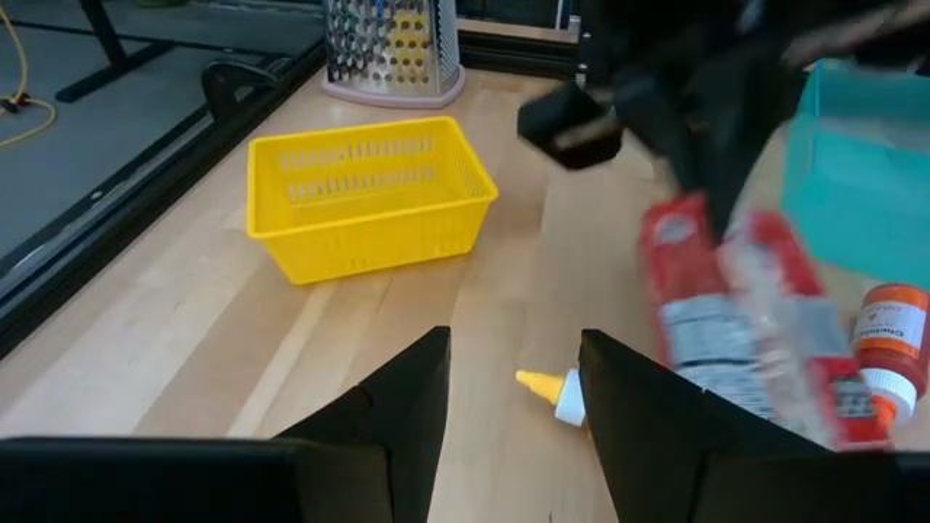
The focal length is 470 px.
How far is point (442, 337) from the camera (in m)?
0.098
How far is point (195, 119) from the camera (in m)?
2.039
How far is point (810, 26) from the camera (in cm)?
19.0
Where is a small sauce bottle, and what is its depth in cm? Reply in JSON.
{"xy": [890, 333], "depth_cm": 26.5}
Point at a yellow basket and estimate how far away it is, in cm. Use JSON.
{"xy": [372, 195], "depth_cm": 38.1}
